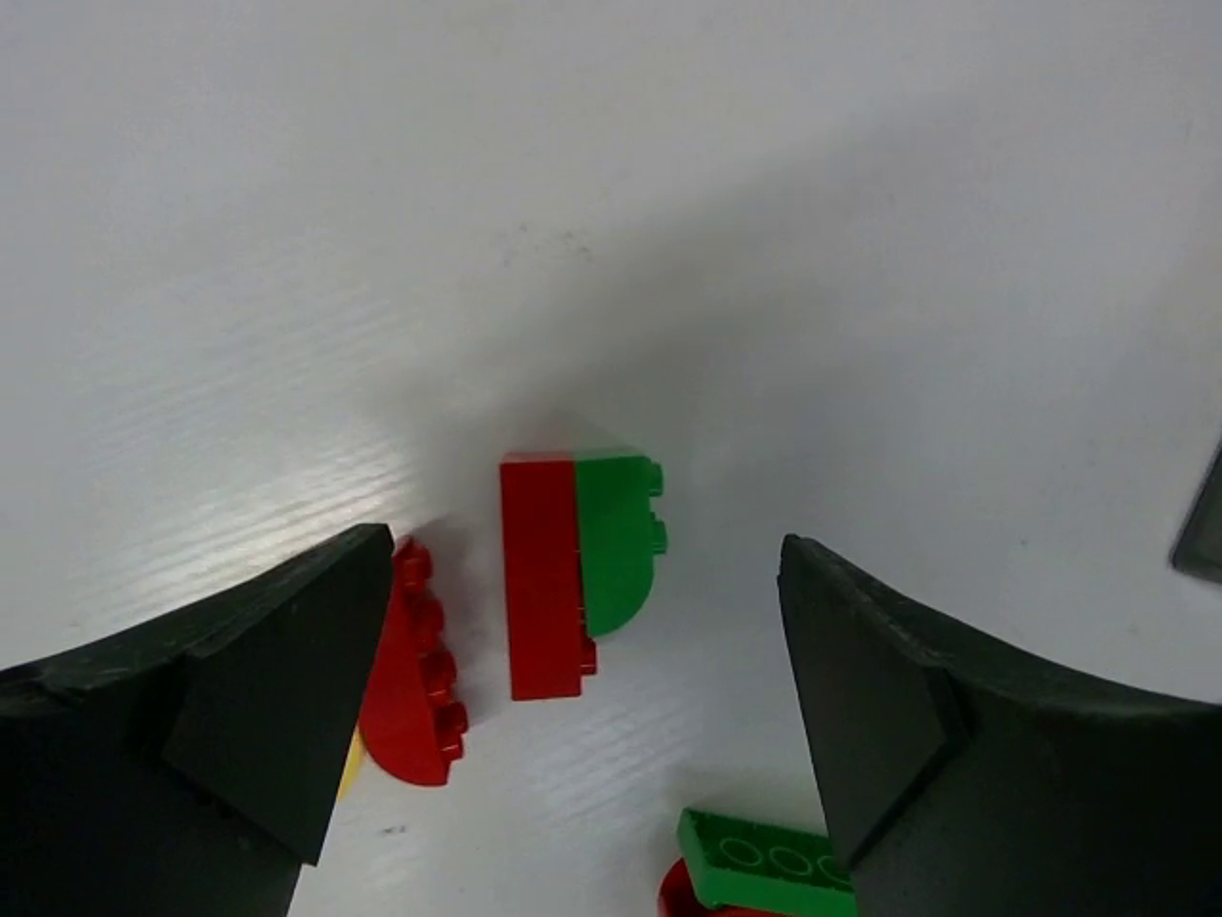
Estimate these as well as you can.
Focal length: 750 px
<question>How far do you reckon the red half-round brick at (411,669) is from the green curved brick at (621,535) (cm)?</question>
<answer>6.5 cm.</answer>
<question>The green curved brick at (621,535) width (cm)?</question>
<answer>2.5 cm.</answer>
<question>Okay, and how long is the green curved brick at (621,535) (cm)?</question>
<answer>4.5 cm.</answer>
